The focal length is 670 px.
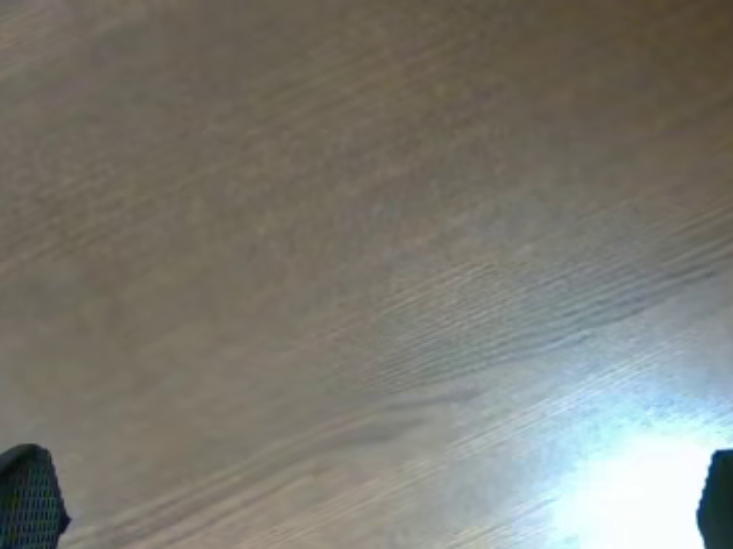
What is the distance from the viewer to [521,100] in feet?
1.250

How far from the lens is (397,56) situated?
1.234 ft

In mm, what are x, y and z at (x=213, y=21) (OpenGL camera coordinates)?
(-86, 143, -370)

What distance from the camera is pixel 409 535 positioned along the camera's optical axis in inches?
15.28

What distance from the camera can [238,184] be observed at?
0.374m

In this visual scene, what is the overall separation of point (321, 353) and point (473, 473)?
111 millimetres

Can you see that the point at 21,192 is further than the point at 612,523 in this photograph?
No

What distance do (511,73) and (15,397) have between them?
33.2cm

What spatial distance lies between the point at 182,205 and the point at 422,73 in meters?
0.155

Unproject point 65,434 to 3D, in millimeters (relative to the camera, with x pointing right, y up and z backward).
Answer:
(-166, -88, -375)

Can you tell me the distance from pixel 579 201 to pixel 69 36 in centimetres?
30.3

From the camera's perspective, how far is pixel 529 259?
1.263 ft

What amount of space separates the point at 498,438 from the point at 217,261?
0.189m

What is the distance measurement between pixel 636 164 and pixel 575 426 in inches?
6.17

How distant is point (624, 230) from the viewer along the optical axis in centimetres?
38.7

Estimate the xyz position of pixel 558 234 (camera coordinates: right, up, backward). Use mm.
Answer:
(111, 24, -385)

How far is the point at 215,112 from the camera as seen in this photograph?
37.2 cm

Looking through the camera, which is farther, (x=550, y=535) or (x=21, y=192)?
(x=550, y=535)

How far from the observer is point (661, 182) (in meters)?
0.387

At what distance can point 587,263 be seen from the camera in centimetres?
38.7
